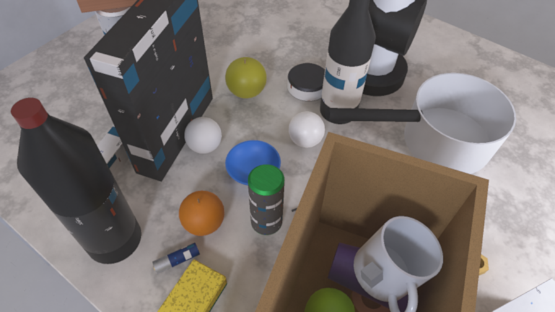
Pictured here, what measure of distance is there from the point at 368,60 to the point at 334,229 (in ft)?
0.961

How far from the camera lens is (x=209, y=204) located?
26.05 inches

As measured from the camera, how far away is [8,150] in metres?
0.797

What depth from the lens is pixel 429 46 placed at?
38.96 inches

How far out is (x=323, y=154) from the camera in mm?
528

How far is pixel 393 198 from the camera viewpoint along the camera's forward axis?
0.587 m

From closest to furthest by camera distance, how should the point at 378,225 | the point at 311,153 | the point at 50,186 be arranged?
the point at 50,186, the point at 378,225, the point at 311,153

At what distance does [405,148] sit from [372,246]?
13.67 inches

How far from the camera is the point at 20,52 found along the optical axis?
938 millimetres

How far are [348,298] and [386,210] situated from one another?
0.441 ft

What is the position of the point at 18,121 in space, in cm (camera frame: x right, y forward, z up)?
(-26.5, 43.9, 3.6)

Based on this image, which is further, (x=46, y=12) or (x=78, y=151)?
(x=46, y=12)

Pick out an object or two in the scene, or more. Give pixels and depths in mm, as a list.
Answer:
- bottle (75, 182): 497 mm
- can (266, 199): 605 mm
- ball (202, 135): 749 mm

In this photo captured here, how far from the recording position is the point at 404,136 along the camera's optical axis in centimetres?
82.8

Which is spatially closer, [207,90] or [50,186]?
[50,186]

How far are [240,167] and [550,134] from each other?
61.0 cm

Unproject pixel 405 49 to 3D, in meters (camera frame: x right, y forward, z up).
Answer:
(0.237, 0.794, 0.197)

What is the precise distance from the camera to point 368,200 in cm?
61.4
